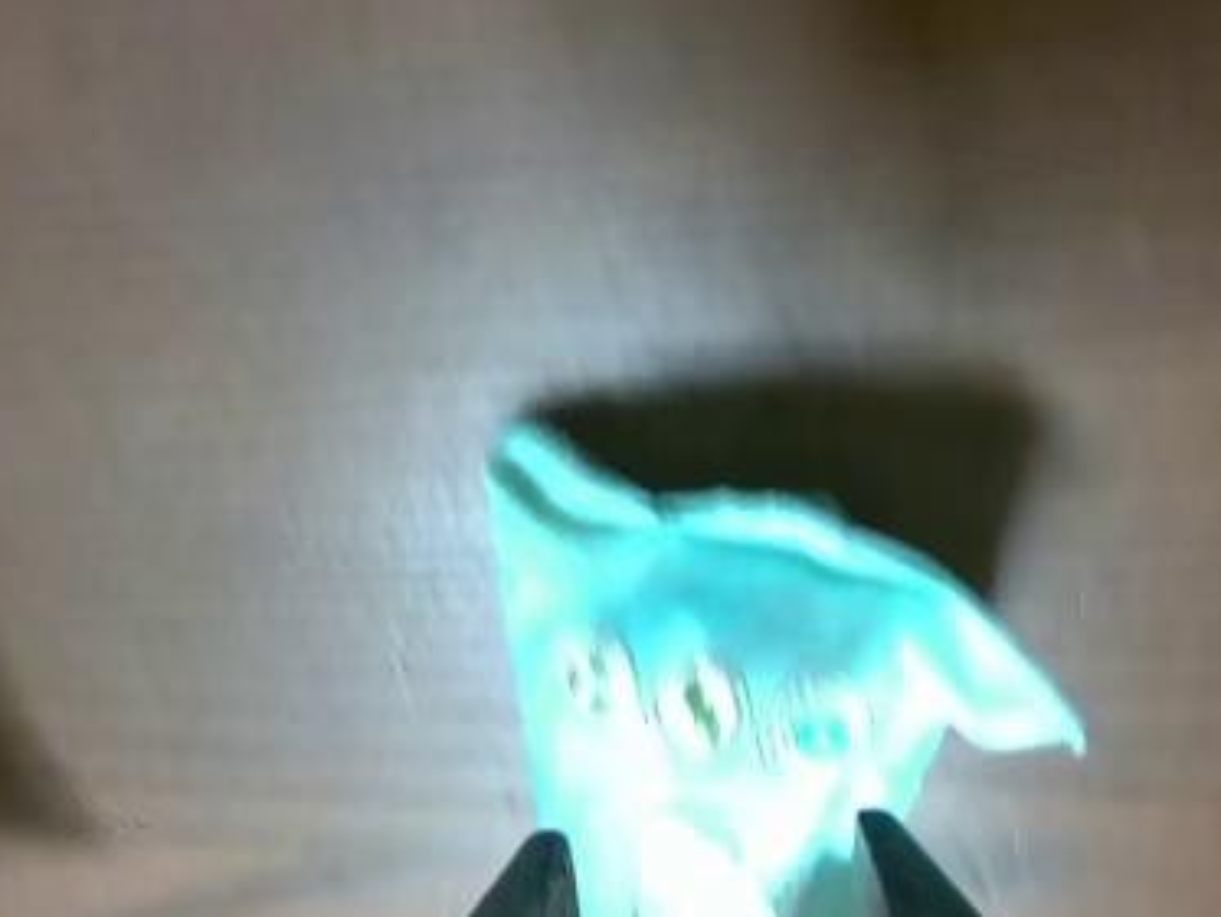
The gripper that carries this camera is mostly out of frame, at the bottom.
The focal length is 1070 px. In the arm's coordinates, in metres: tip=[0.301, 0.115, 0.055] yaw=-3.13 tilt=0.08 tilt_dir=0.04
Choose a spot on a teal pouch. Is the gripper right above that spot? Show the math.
Teal pouch: pixel (754, 653)
Going straight down, the gripper lands at: (707, 699)
Offset right in the image ≈ 0.005 m
Offset up in the image ≈ 0.006 m
Image right, in the arm's axes = (cos(yaw), sin(yaw)) = (cos(-3.13), sin(-3.13)) = (-1.000, -0.012)
Image up, in the arm's axes = (-sin(yaw), cos(yaw)) = (0.012, -1.000)
Move = offset right × image right + offset up × image up = 0.005 × (-1.000, -0.012) + 0.006 × (0.012, -1.000) = (-0.005, -0.006) m
New position = tip + move = (0.301, 0.115) + (-0.005, -0.006) = (0.296, 0.109) m
Length of the move = √((-0.005)² + (-0.006)²) = 0.008 m
Lined up (within 0.02 m)? 0.008 < 0.02, so yes
